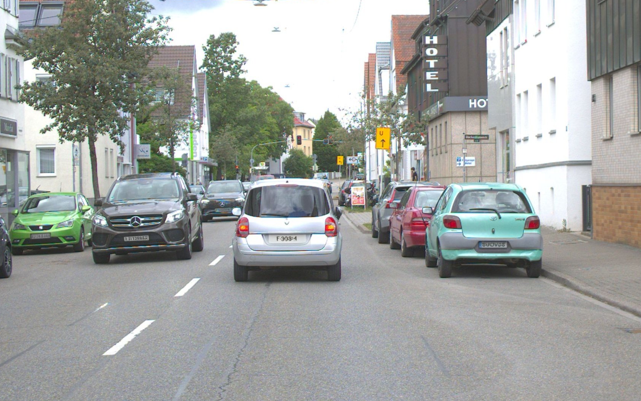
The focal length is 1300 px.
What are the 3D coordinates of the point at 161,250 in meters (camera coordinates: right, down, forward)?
(-3.19, 0.99, 26.10)

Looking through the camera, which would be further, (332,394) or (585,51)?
(585,51)

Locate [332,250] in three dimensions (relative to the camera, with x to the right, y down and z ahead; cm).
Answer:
(17, 72, 1902)

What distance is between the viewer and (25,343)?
1320 centimetres

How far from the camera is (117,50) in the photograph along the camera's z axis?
1560 inches

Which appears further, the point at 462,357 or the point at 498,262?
the point at 498,262

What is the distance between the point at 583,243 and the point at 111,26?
16.8 m

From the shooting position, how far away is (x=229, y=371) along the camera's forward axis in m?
10.6

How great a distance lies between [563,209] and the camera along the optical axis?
109 feet

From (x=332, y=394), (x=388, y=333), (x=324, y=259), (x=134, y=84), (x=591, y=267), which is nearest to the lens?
(x=332, y=394)

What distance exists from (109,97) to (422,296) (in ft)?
76.3

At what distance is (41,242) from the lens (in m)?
30.4

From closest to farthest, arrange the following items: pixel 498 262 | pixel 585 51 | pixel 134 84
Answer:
pixel 498 262
pixel 585 51
pixel 134 84

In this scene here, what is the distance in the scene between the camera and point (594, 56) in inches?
1222

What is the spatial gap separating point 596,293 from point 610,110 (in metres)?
10.6

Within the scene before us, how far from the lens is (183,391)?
9.66 metres

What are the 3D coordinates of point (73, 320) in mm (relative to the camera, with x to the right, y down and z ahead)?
(-2949, 1416, 15523)

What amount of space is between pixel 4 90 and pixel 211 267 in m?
18.4

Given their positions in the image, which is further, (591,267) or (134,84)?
(134,84)

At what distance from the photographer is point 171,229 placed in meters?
26.0

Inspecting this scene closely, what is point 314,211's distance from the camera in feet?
62.2

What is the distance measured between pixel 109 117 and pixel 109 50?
2.23 meters

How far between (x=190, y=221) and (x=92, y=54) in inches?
518
